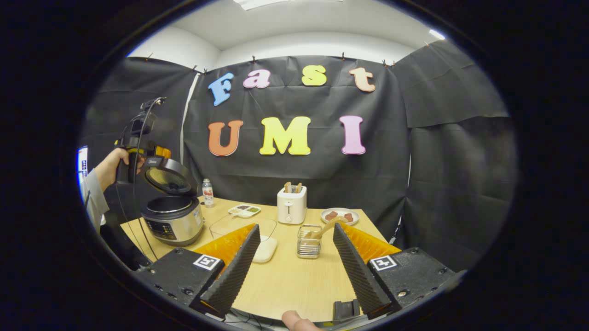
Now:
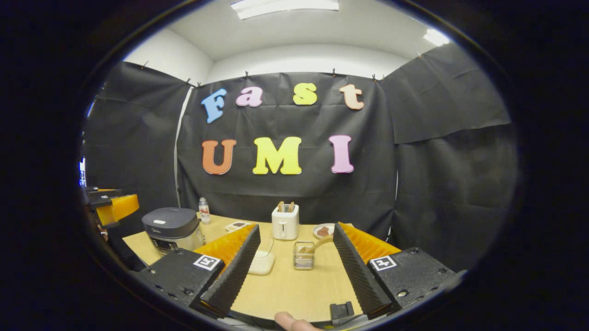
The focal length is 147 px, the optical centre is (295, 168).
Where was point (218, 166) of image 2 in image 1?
[224, 147]
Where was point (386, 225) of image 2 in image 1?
[397, 213]
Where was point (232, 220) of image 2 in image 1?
[236, 203]
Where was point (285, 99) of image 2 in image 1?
[293, 80]
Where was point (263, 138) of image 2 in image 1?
[271, 118]
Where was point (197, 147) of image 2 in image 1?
[204, 129]
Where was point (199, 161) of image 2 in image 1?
[206, 143]
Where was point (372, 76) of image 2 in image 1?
[383, 61]
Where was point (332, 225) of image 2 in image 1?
[341, 210]
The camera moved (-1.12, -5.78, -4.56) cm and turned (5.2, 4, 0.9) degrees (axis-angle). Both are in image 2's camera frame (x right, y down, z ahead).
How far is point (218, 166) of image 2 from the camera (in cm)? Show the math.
Same point in image 1: (224, 147)
Lens distortion: too large to triangulate
Estimated depth ≈ 100.8 cm
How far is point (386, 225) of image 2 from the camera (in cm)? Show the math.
Same point in image 1: (397, 213)
Lens distortion: too large to triangulate
Estimated depth ≈ 94.3 cm
